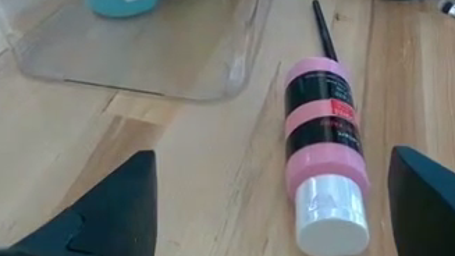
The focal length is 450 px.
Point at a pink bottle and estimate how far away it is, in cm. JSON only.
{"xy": [327, 184], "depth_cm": 17.6}
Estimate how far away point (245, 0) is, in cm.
22.7
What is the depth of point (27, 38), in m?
0.259
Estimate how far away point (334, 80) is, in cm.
22.3
